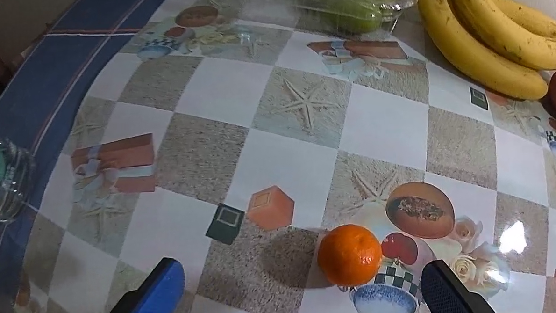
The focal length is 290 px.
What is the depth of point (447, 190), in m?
0.189
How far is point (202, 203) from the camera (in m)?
0.186
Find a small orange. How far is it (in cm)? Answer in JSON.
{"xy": [348, 257], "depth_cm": 14.4}
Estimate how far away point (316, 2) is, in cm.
23.1
